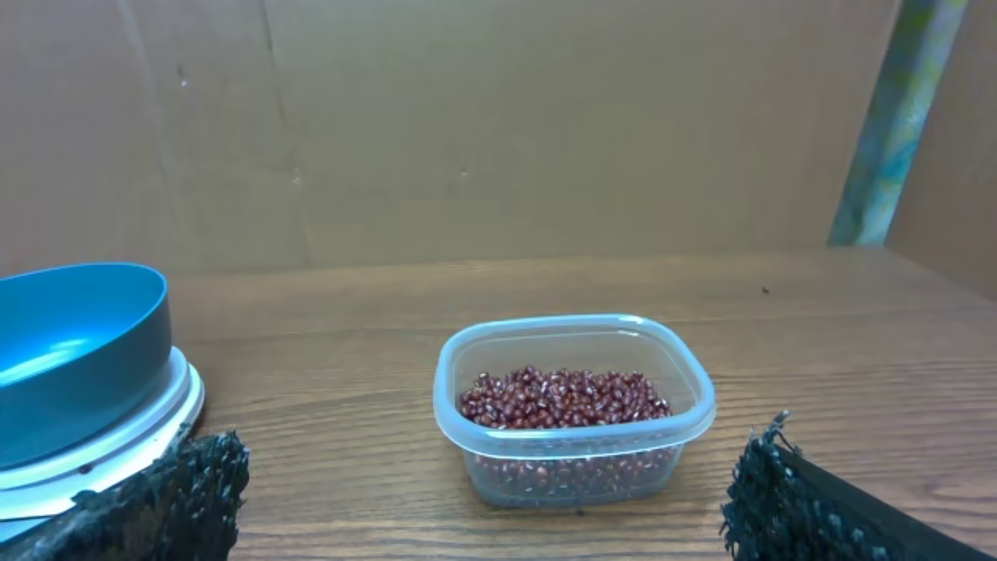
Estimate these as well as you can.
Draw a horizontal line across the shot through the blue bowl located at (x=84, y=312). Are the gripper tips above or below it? below
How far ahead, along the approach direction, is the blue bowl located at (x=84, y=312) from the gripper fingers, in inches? 10.4
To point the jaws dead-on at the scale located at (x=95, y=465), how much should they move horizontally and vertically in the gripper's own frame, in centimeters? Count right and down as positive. [-24.4, 15.9]
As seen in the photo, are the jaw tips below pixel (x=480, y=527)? no
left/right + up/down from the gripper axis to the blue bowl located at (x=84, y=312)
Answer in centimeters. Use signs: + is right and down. [-31.6, 11.2]
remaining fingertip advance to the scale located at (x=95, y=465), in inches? 6.2
